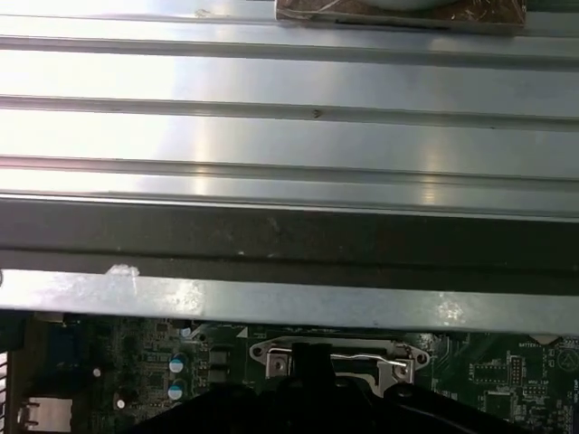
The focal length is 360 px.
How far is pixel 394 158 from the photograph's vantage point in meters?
0.237

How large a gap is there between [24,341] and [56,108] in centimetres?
15.0

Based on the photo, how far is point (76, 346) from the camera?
0.203 metres

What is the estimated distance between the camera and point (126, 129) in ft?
0.782

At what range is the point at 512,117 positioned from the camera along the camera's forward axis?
23.5 centimetres

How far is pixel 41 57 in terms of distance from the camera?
238mm

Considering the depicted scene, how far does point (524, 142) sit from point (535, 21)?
0.080m

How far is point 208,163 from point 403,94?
0.137 metres

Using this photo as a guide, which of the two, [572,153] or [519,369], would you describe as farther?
[572,153]

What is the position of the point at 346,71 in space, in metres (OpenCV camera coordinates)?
(0.039, -0.099, 0.237)

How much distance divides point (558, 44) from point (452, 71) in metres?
0.071

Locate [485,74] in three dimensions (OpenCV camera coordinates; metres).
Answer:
(0.131, -0.097, 0.235)

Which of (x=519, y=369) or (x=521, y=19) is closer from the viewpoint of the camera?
(x=519, y=369)

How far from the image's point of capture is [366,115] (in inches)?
9.39

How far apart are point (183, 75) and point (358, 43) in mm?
118

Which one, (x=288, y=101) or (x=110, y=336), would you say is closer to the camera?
(x=110, y=336)

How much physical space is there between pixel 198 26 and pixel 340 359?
228 mm

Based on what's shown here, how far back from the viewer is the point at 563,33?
0.234m

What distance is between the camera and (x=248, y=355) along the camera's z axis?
205 mm

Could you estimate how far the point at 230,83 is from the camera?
0.779 ft

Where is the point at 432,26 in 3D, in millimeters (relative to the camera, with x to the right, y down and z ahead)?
(95, -128, 233)
